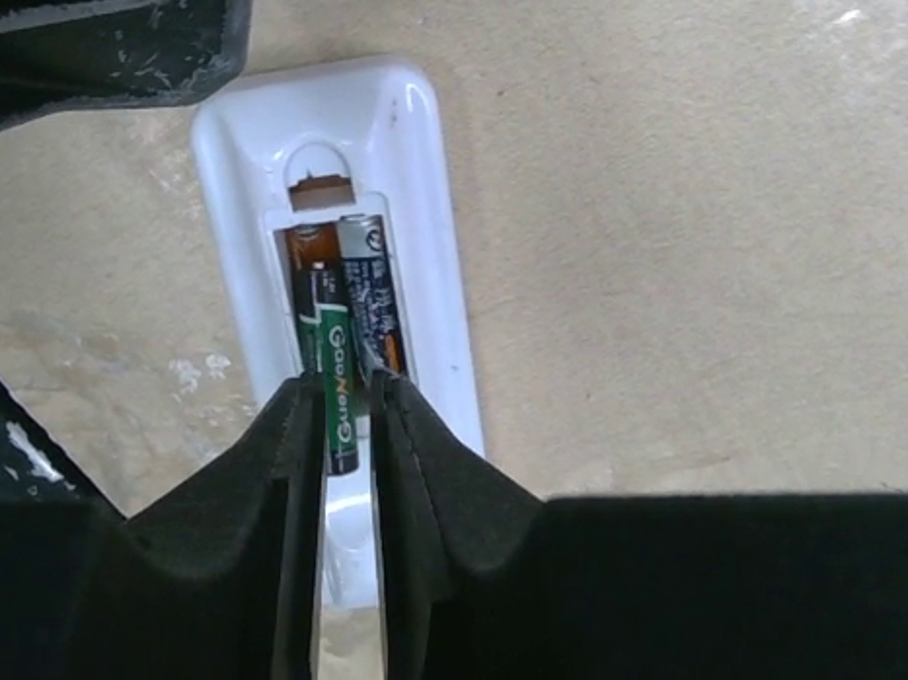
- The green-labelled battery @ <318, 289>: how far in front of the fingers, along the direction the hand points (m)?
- 0.025 metres
